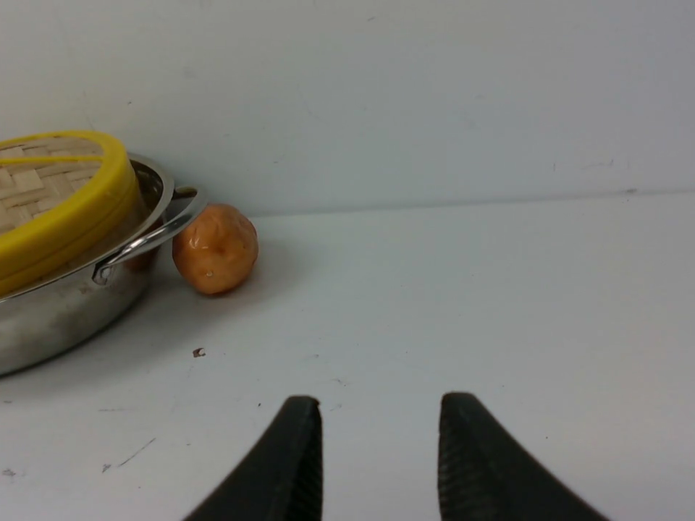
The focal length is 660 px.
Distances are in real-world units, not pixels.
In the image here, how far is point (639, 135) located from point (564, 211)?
0.283ft

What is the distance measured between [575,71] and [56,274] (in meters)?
0.411

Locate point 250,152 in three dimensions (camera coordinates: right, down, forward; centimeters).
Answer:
(-8.7, -9.7, 59.2)

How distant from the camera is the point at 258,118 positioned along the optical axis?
0.573 meters

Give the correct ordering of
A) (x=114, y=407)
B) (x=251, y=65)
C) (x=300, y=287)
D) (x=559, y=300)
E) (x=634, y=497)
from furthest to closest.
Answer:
1. (x=251, y=65)
2. (x=300, y=287)
3. (x=559, y=300)
4. (x=114, y=407)
5. (x=634, y=497)

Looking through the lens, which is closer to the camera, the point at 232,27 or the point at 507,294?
the point at 507,294

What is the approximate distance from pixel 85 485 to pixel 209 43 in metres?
0.354

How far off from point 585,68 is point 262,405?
36.3 centimetres

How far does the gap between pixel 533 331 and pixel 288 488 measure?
35.7 cm

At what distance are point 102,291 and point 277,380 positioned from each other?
134 millimetres

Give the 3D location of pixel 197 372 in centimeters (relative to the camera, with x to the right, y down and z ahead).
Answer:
(-9.6, 7.1, 41.9)

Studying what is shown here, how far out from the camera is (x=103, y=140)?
0.509 m

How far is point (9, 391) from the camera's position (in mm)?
424

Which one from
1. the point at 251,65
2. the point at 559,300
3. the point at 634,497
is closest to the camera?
the point at 634,497

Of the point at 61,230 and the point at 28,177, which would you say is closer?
the point at 61,230

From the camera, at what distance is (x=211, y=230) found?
47.0cm

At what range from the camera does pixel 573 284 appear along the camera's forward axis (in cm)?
45.9

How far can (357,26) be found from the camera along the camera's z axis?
52.2cm

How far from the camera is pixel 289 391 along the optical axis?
1.290 feet

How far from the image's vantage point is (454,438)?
9.9cm

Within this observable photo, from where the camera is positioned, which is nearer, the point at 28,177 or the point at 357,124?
the point at 28,177

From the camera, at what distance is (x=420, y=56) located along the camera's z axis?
0.530 m

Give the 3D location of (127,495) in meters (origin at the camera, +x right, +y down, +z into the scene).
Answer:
(-0.113, 0.120, 0.337)
